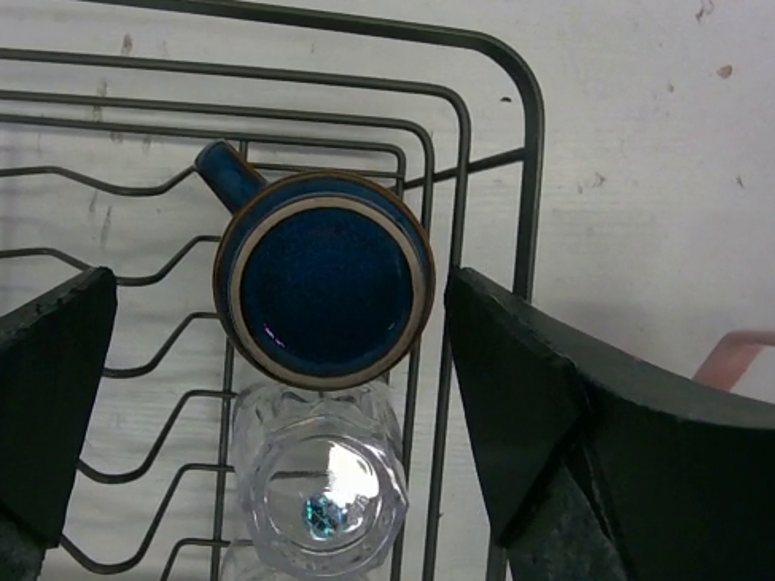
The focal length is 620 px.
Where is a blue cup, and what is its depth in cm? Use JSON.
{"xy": [325, 280], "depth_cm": 16.1}
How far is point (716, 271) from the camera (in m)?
0.261
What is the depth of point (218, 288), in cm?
17.1
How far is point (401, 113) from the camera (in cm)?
26.4
